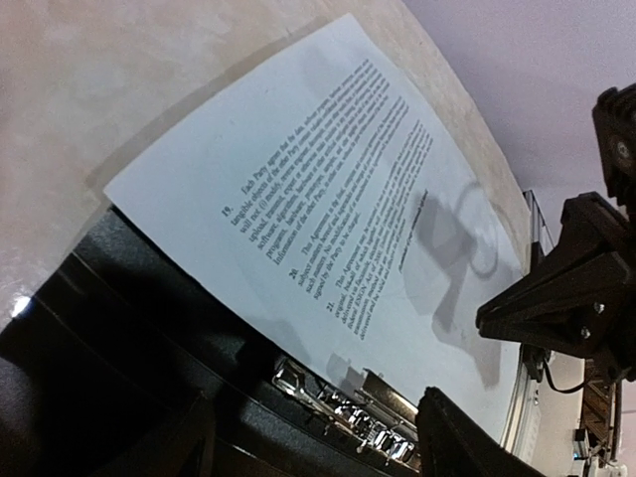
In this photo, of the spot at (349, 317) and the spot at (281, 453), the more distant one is the spot at (349, 317).
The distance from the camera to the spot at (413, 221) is 20.0 centimeters.
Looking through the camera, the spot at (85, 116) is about 10.2 centimeters away.
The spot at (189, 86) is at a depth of 13.5 centimeters.
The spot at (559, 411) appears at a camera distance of 40.7 centimeters.
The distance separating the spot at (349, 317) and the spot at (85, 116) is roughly 13.9 centimeters.
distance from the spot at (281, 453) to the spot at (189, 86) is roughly 15.9 centimeters
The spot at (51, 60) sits 9.4 centimeters from the camera.
